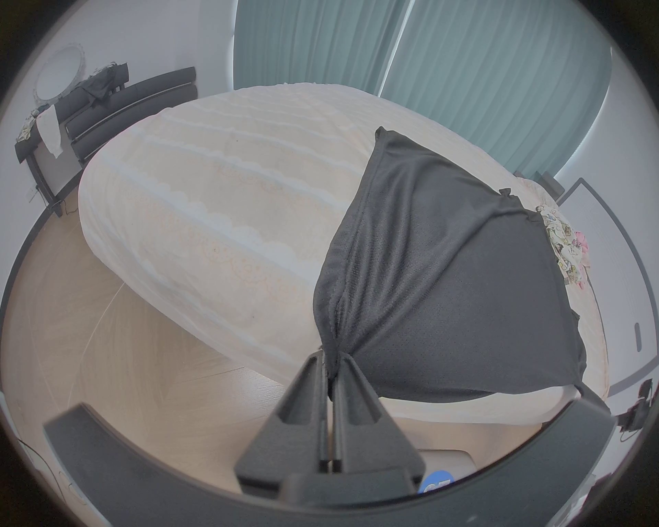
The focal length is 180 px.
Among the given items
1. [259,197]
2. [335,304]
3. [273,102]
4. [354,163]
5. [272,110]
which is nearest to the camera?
[335,304]

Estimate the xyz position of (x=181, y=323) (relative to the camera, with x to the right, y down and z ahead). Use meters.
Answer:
(-0.205, 0.083, 0.198)

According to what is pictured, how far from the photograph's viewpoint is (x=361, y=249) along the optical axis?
4.89 inches

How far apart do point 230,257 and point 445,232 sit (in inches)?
7.40

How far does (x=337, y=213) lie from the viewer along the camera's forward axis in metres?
0.154

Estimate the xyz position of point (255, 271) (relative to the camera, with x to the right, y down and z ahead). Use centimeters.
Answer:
(-4.9, 0.6, 11.5)

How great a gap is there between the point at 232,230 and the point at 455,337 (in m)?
0.189

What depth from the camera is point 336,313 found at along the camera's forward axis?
10.0 cm

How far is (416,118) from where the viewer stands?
665 mm

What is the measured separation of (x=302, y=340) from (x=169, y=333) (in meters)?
0.560

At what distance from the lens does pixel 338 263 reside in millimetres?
117

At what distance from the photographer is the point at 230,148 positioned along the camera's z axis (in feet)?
0.598

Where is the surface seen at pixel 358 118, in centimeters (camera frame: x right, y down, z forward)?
(7.5, -36.7, 37.2)

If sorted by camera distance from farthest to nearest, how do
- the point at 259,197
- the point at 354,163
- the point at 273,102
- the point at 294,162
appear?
the point at 273,102 → the point at 354,163 → the point at 294,162 → the point at 259,197

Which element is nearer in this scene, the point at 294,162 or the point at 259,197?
the point at 259,197

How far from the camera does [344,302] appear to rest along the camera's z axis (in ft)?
0.343

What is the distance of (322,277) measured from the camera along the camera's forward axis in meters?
0.116

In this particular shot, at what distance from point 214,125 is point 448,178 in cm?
38.8

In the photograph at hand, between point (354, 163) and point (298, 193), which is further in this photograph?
point (354, 163)

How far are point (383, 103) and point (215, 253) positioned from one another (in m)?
1.067

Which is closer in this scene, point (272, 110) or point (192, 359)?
point (272, 110)

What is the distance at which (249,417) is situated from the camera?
34.2 centimetres

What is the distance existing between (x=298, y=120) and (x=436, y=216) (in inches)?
11.92
